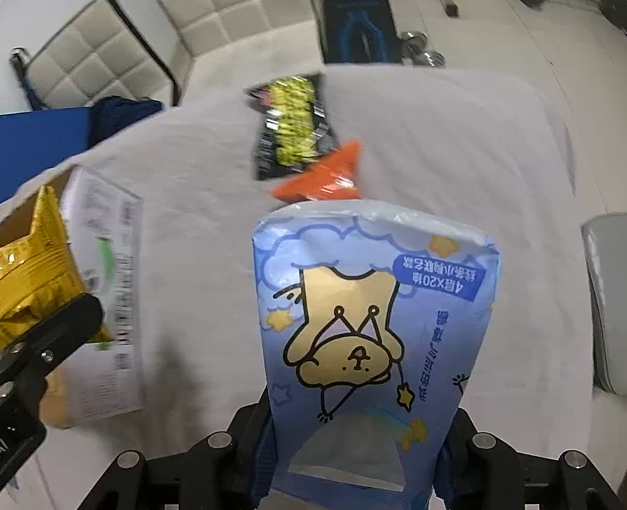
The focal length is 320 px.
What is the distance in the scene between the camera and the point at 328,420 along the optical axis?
7.9cm

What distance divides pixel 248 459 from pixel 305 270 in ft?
0.166

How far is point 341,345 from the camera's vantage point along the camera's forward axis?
7.7cm

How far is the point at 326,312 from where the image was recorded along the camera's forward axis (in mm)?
78

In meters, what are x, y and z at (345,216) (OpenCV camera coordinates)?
(0.008, -0.009, 0.075)

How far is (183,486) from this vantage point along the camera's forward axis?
0.053 metres

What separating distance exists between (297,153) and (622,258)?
68.0 cm

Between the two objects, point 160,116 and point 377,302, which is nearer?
point 377,302

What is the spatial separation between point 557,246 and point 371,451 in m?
0.265

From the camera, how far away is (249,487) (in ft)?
0.196

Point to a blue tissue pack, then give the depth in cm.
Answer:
(368, 328), 7.6 cm

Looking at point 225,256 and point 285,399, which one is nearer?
point 285,399

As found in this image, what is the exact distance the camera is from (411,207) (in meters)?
0.265

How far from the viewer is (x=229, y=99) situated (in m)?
0.332

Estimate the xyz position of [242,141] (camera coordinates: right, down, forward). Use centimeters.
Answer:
(-7.5, -11.9, 31.4)

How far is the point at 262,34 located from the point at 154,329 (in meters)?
0.870

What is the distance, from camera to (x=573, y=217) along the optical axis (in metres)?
0.231

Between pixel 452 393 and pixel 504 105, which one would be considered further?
pixel 504 105
